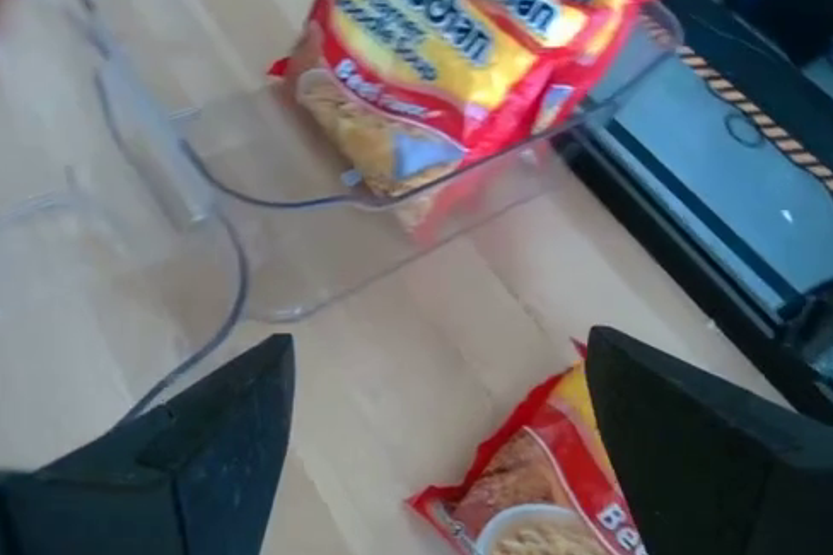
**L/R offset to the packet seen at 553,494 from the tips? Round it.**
5 centimetres right

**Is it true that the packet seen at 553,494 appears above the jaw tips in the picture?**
no

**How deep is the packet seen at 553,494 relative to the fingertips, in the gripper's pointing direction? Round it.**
~7 centimetres

